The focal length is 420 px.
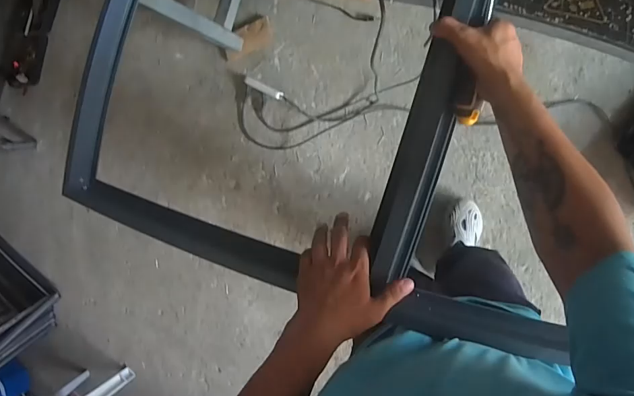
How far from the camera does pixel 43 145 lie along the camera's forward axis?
1702 millimetres

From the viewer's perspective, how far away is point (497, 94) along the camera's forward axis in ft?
1.253

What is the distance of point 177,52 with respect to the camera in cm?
147.2

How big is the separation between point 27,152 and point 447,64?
2.081m

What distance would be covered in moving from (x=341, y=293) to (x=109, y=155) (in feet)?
4.931

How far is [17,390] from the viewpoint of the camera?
73.67 inches

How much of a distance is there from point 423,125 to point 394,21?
925 millimetres

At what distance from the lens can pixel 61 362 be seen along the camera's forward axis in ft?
6.387

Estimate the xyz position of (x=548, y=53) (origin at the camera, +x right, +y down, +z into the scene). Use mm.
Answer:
(702, -443, 1076)

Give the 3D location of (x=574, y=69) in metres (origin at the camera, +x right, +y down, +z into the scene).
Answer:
(0.776, -0.390, 1.046)

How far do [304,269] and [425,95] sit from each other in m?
0.246

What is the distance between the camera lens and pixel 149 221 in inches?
23.17

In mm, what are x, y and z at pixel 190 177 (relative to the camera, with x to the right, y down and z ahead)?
(-473, -75, 1506)

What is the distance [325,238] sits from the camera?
1.640ft

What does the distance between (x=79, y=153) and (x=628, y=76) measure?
1436 millimetres

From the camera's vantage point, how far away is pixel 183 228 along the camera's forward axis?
1.887 ft

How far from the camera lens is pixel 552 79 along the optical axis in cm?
108.3
